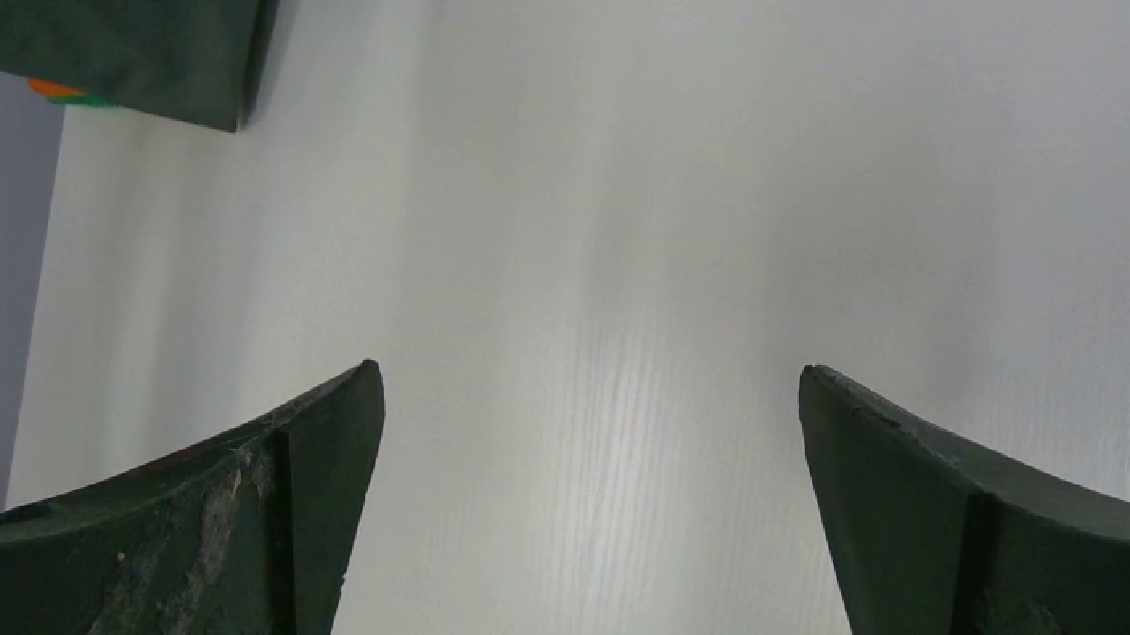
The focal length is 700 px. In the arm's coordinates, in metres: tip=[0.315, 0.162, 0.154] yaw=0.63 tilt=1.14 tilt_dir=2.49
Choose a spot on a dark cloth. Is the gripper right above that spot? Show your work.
Dark cloth: at (119, 7)
Going straight down, the gripper lands at: (784, 396)
Gap right in the image ≈ -0.375 m
Gap up in the image ≈ 0.240 m
Image right, in the arm's axes = (cos(yaw), sin(yaw)) = (cos(0.63), sin(0.63)) = (0.808, 0.589)
Image up, in the arm's axes = (-sin(yaw), cos(yaw)) = (-0.589, 0.808)
Move = gap right · image right + gap up · image up = -0.375 · (0.808, 0.589) + 0.240 · (-0.589, 0.808) = (-0.444, -0.027) m
Goal = tip + move = (0.315, 0.162) + (-0.444, -0.027) = (-0.129, 0.135) m
Distance to move = √((-0.444)² + (-0.027)²) = 0.445 m
Lined up (within 0.02 m)? 0.445 ≥ 0.02, so no
